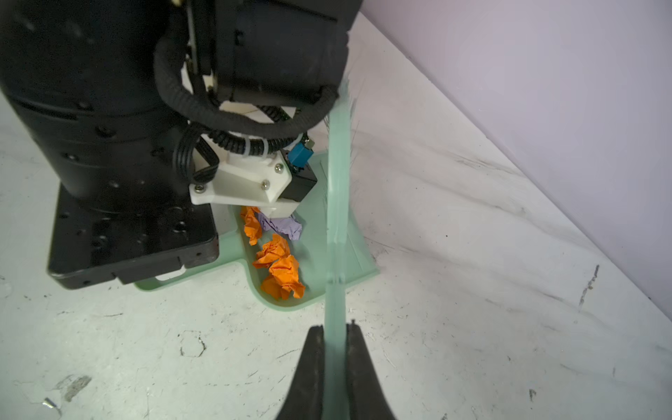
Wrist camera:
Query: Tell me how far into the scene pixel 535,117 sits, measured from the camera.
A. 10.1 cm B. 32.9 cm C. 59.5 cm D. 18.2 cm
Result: B
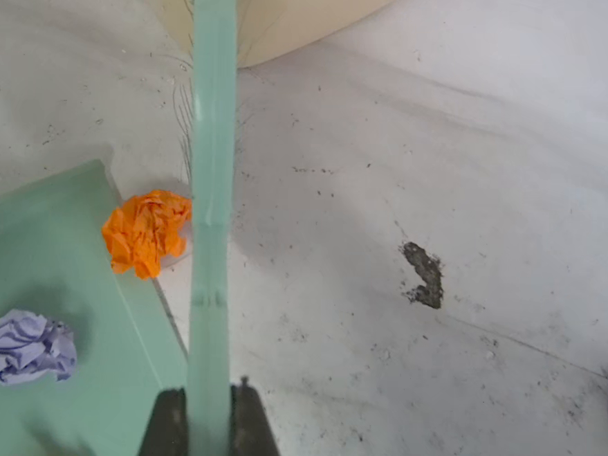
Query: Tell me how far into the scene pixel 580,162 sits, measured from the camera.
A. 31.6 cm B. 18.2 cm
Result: A
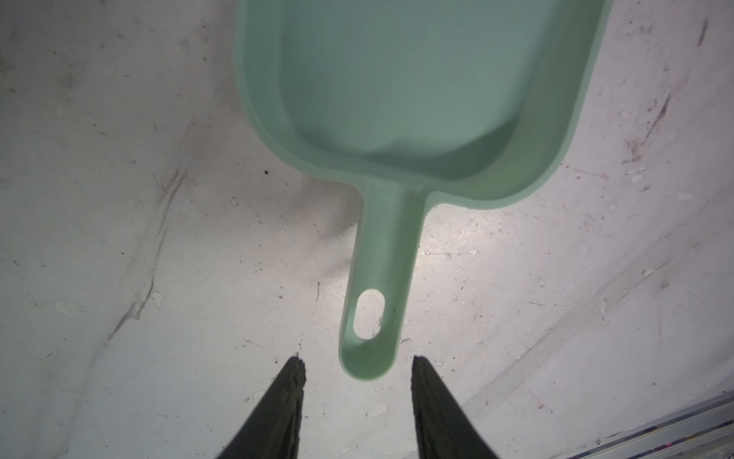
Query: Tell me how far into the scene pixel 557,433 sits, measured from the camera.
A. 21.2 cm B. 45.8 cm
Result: A
